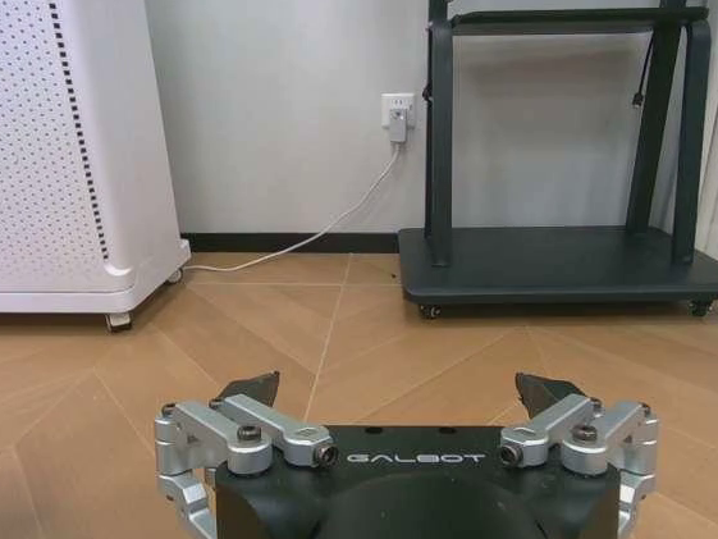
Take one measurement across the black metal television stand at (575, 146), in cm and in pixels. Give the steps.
Real span ≈ 55.9 cm
Opposite edges: (575, 11), (577, 302)
Span in the image = sqrt((577 - 575)^2 + (302 - 11)^2) = 291 px
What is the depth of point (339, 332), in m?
1.008
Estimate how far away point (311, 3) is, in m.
1.227
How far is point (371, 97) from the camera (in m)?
1.301
